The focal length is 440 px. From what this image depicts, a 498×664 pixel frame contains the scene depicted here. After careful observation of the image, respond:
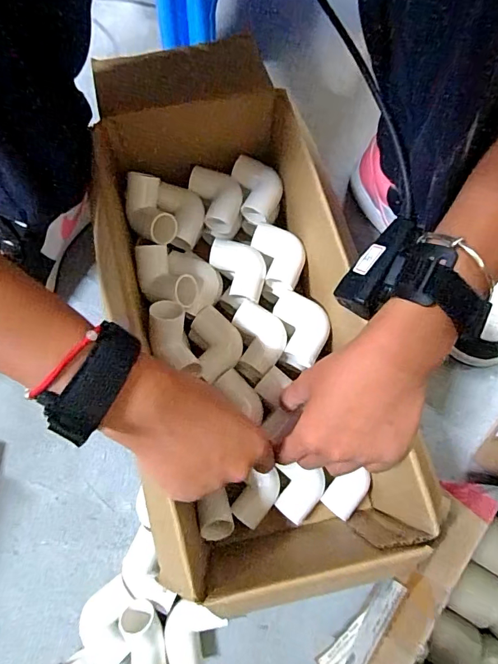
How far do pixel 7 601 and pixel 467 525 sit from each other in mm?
400

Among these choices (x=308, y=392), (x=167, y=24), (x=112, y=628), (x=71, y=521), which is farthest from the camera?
(x=167, y=24)

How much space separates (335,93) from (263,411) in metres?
0.406

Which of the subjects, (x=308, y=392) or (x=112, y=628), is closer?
(x=308, y=392)

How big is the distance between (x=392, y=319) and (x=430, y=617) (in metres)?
0.201

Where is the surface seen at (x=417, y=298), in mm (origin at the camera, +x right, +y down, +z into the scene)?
(98, -19, 254)

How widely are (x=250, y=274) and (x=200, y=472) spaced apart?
20.3 cm

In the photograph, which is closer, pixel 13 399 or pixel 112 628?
pixel 112 628

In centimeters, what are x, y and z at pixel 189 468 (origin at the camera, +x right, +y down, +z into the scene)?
(-3.7, 8.5, 26.8)

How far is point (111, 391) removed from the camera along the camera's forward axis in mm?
232

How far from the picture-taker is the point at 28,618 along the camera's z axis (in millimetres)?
388

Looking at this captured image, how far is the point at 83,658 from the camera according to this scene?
1.181 ft

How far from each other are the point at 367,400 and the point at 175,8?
473 millimetres

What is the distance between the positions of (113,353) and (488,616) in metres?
0.358

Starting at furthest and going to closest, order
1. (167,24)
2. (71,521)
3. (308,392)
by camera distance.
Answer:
(167,24)
(71,521)
(308,392)

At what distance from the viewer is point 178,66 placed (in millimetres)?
396

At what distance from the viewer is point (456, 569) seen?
29.5cm

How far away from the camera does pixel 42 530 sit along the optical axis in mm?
406

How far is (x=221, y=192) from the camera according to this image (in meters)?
0.431

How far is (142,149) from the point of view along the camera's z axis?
0.402 meters

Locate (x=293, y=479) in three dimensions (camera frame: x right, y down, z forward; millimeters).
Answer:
(40, 135, 397)

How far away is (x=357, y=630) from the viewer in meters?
0.356

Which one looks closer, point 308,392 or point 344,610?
point 308,392
